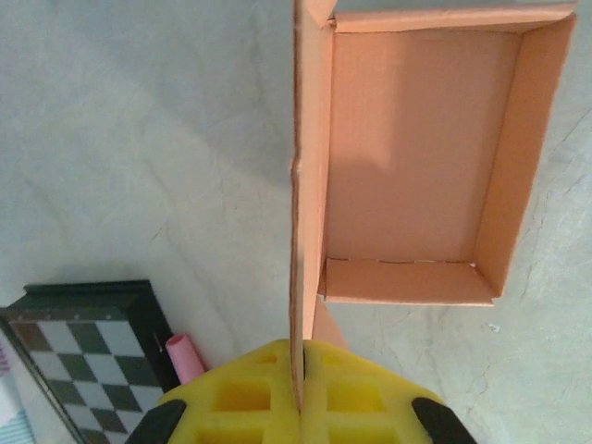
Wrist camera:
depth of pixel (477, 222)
about 23.0 centimeters

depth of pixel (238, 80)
about 24.1 centimeters

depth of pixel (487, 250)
about 22.2 centimeters

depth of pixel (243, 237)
about 29.5 centimeters

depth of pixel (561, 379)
about 26.9 centimeters

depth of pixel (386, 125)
about 21.4 centimeters

